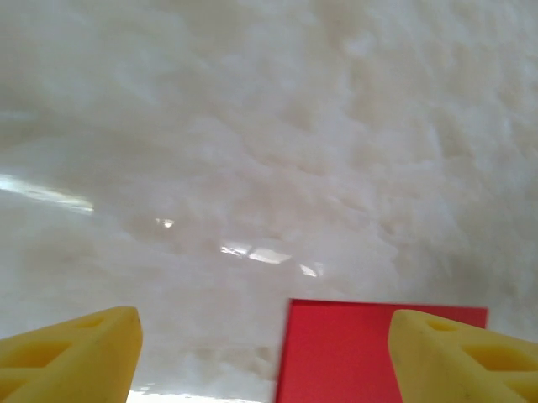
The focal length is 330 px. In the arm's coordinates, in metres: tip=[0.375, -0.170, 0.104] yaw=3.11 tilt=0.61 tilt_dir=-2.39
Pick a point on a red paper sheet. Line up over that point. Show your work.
Red paper sheet: pixel (334, 361)
Going straight down, the gripper lands at: (189, 261)
Error right in the image ≈ 0.094 m
Error up in the image ≈ -0.074 m
Image right, in the arm's axes = (cos(yaw), sin(yaw)) = (cos(3.11), sin(3.11)) = (-1.000, 0.032)
Image up, in the arm's axes = (-sin(yaw), cos(yaw)) = (-0.032, -1.000)
Move = error right × image right + error up × image up = 0.094 × (-1.000, 0.032) + (-0.074) × (-0.032, -1.000) = (-0.092, 0.077) m
Target = tip + move = (0.375, -0.170) + (-0.092, 0.077) = (0.283, -0.093) m
Distance to move = √((-0.092)² + 0.077²) = 0.120 m
Lined up before moving (within 0.02 m)? 0.120 ≥ 0.02, so no
